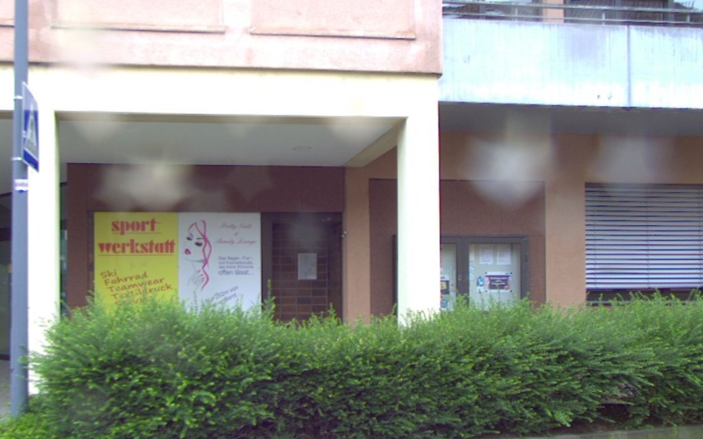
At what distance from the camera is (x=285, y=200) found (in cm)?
965

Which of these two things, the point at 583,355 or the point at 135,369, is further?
the point at 583,355

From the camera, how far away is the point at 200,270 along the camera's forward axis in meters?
9.35

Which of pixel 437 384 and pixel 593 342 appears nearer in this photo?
pixel 437 384

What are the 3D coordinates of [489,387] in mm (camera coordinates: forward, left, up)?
(6039, -1182, -1422)

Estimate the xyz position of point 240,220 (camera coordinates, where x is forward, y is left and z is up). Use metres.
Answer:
(9.58, 1.60, 0.00)

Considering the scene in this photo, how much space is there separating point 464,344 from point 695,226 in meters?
6.85

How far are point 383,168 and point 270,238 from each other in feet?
6.67

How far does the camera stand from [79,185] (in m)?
8.95

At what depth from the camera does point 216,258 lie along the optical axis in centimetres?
942

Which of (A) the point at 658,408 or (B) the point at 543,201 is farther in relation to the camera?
(B) the point at 543,201

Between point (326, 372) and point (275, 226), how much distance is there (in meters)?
5.34

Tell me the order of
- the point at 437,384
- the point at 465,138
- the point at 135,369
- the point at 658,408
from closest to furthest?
1. the point at 135,369
2. the point at 437,384
3. the point at 658,408
4. the point at 465,138

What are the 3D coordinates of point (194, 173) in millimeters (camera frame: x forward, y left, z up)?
(9387, 2230, 634)

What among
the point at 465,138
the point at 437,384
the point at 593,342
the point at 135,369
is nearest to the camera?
the point at 135,369

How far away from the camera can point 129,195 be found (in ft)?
29.9

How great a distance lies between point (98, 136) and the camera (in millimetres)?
7743

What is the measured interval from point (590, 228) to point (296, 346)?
22.4 ft

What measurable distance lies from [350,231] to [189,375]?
5155mm

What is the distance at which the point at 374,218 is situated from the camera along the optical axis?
32.7 ft

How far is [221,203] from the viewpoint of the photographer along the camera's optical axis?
30.9 feet

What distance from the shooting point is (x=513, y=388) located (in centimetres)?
615

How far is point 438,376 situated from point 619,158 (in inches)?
252
